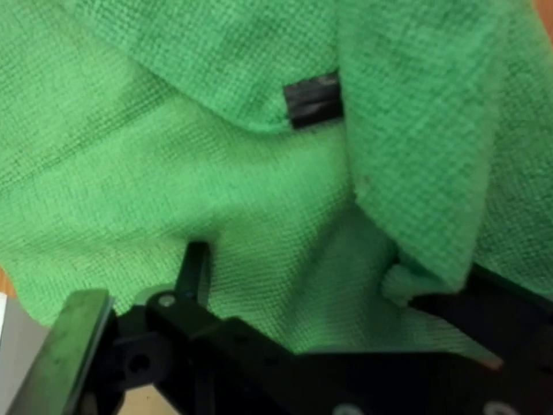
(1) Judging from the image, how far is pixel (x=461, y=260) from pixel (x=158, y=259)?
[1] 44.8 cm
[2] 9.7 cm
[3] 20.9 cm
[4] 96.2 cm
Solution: [2]
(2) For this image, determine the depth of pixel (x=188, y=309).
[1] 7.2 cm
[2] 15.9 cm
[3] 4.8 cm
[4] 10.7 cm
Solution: [4]
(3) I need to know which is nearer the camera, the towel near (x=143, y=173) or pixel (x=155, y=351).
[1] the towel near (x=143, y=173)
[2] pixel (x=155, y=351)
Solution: [2]
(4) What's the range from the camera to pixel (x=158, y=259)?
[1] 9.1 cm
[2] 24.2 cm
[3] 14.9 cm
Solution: [3]
